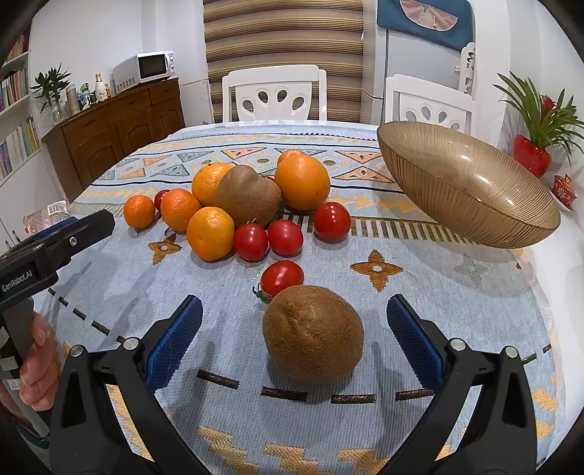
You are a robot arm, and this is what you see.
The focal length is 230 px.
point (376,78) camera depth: 89.3 centimeters
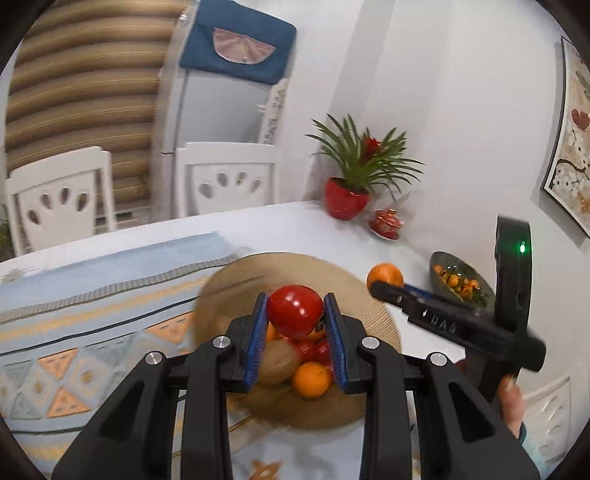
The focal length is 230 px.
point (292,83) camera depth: 72.0 centimeters
